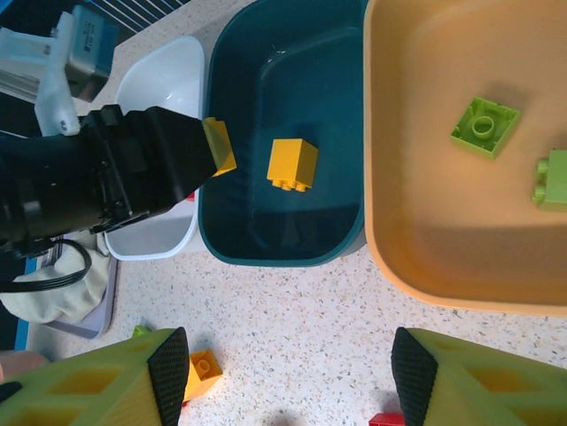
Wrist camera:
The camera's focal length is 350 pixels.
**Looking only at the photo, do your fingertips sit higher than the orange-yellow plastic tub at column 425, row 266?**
no

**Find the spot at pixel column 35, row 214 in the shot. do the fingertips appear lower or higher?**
lower

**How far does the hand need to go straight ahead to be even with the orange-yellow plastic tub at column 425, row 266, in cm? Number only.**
14.9

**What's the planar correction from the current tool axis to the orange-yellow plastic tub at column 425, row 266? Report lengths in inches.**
4.1 right, then 3.0 down

